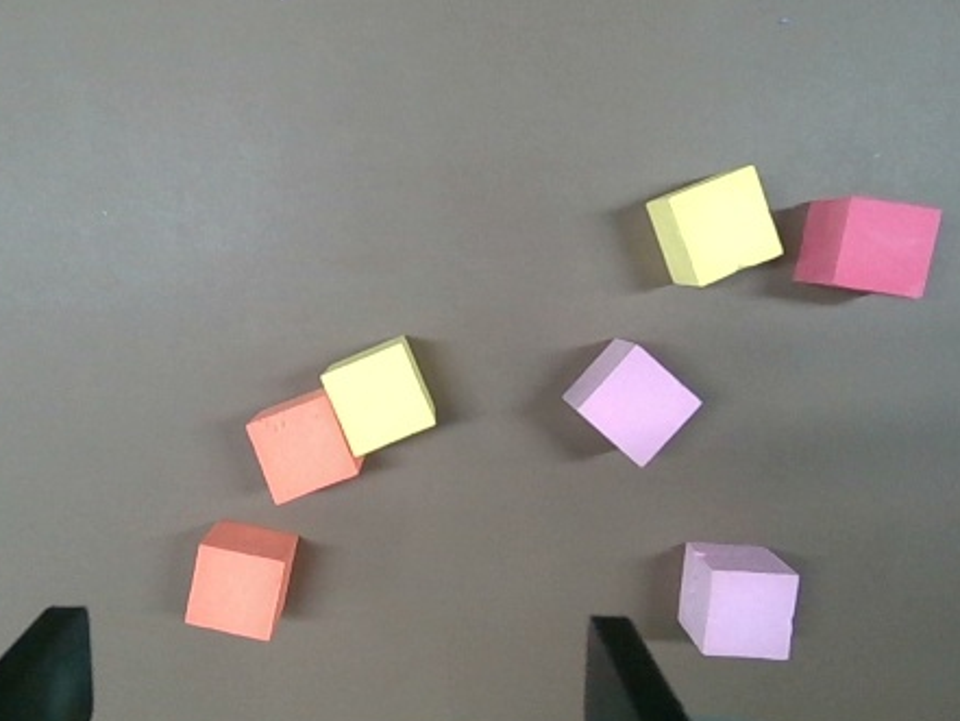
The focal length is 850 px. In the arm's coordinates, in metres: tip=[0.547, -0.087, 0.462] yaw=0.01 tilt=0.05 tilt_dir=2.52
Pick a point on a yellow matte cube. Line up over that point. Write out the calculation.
Yellow matte cube: at (377, 390)
Going straight down, the gripper lands at: (402, 397)
Gap right in the picture ≈ -0.017 m
Gap up in the picture ≈ 0.005 m
Picture right, in the arm's axes = (cos(yaw), sin(yaw)) = (cos(0.01), sin(0.01)) = (1.000, 0.010)
Picture up, in the arm's axes = (-sin(yaw), cos(yaw)) = (-0.010, 1.000)
Move = gap right × picture right + gap up × picture up = -0.017 × (1.000, 0.010) + 0.005 × (-0.010, 1.000) = (-0.017, 0.005) m
Target = tip + move = (0.547, -0.087) + (-0.017, 0.005) = (0.530, -0.082) m
Distance to move = √((-0.017)² + 0.005²) = 0.018 m
Lined up before the move (within 0.02 m)? 0.018 < 0.02, so yes
